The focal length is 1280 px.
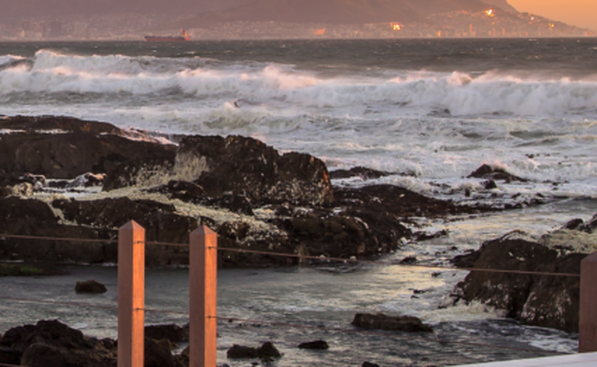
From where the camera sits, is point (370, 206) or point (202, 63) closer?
point (370, 206)

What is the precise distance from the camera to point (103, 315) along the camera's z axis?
937cm

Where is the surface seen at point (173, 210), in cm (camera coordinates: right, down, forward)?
(-131, 29, 1330)

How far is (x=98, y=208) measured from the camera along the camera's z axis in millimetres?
12994

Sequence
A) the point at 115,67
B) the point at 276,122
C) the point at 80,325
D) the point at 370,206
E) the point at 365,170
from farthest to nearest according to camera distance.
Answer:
the point at 115,67
the point at 276,122
the point at 365,170
the point at 370,206
the point at 80,325

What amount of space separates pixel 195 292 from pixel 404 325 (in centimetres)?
493

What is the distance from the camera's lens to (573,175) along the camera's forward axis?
19.9 metres

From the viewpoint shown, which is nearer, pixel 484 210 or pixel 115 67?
pixel 484 210

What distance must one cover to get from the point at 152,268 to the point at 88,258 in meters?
0.65

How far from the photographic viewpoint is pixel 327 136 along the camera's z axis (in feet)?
90.5

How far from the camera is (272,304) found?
397 inches

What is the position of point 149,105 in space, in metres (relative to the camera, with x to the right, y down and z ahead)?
(-4.42, -2.30, 37.65)

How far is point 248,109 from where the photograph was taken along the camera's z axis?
112ft

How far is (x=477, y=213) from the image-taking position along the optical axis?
15.7 metres

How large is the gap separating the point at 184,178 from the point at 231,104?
855 inches

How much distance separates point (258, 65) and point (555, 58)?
21.4 metres

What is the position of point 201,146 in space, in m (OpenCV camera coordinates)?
(-1.20, -0.46, 15.72)

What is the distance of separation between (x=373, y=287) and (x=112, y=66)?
123ft

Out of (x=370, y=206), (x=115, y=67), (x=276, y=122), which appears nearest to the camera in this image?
(x=370, y=206)

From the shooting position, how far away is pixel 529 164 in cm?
2038

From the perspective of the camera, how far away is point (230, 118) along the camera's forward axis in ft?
104

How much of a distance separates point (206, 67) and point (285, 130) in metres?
18.2

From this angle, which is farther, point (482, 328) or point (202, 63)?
point (202, 63)
